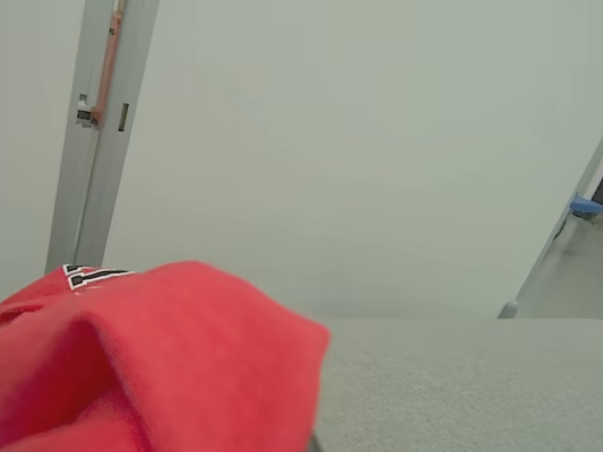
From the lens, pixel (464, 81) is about 95 cm away.
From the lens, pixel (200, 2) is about 66 cm away.
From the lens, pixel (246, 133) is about 77 cm away.
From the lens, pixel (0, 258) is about 65 cm away.
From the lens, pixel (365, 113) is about 87 cm away.
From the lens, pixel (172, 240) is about 78 cm away.
